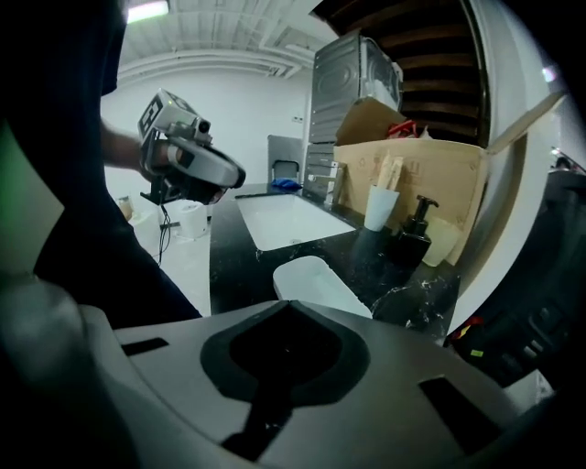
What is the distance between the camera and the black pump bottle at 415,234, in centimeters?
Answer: I'd estimate 21.4 cm.
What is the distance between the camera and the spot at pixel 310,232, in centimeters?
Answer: I'd estimate 34.6 cm.
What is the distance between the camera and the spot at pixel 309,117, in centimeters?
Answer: I'd estimate 213.2 cm.
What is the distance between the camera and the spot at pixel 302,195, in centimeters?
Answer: I'd estimate 66.4 cm.
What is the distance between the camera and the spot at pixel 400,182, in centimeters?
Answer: I'd estimate 31.4 cm.
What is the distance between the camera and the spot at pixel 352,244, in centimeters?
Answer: I'd estimate 29.8 cm.
